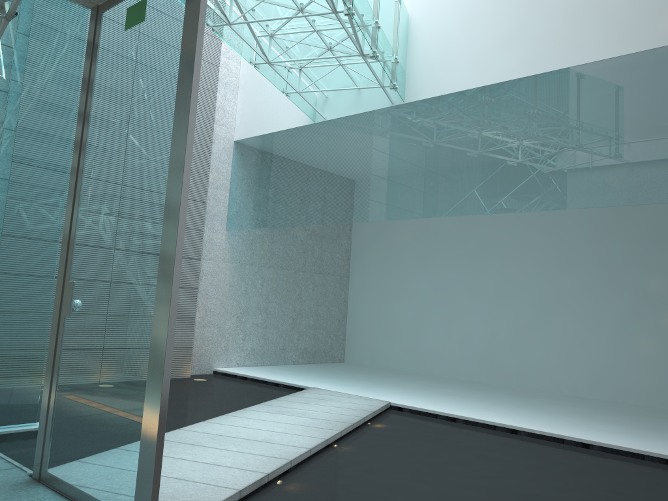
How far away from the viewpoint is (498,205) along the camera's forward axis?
4.53m

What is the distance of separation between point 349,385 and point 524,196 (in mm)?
2626

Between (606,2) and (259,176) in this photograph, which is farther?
(259,176)

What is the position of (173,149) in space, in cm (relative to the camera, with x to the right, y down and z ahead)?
(-56, -28, 202)

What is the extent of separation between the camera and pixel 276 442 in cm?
322

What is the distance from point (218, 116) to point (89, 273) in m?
4.67

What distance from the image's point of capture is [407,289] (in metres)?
7.70

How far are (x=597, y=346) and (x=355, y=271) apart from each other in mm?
3387

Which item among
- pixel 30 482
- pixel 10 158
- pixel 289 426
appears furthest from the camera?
pixel 289 426

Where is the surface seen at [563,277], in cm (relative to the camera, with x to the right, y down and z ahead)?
(254, 52, 638)

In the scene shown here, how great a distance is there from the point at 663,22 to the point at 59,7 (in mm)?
3764

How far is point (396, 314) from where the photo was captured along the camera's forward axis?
25.4 ft

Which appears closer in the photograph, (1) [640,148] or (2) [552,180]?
(1) [640,148]

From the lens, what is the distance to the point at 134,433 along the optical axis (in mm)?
1934

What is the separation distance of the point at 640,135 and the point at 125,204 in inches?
133

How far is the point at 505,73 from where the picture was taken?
4.64 metres

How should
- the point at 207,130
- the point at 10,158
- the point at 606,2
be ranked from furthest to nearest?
the point at 207,130 → the point at 606,2 → the point at 10,158

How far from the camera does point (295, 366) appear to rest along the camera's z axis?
730 centimetres

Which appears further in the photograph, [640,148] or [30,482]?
[640,148]

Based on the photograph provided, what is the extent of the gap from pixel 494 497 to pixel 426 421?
181 cm

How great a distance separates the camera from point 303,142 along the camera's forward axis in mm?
6085

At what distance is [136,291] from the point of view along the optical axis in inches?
80.9

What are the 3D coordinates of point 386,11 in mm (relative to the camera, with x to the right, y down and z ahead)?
(418, -1744, 4604)
